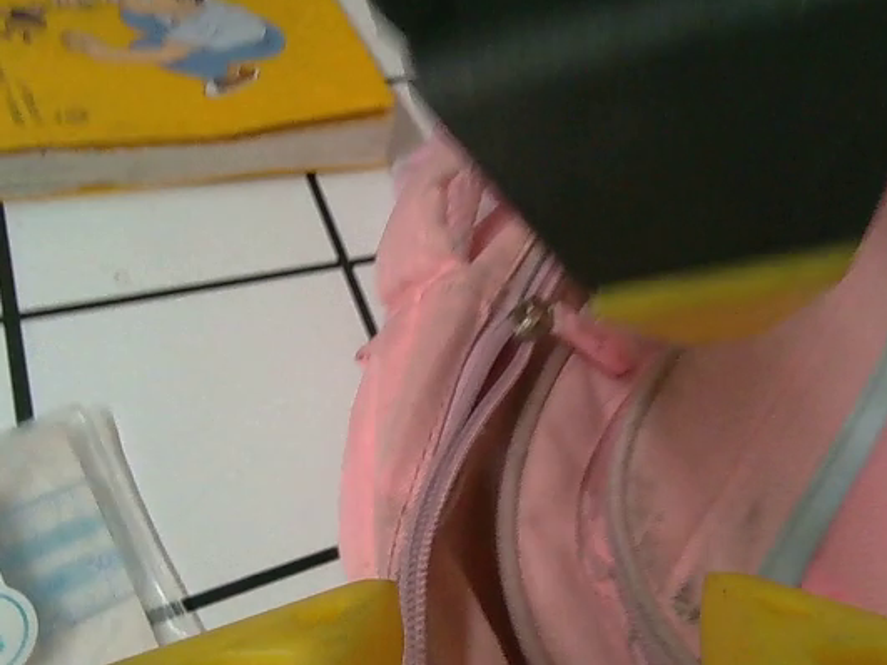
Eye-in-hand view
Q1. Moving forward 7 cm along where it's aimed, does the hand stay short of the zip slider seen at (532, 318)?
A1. yes

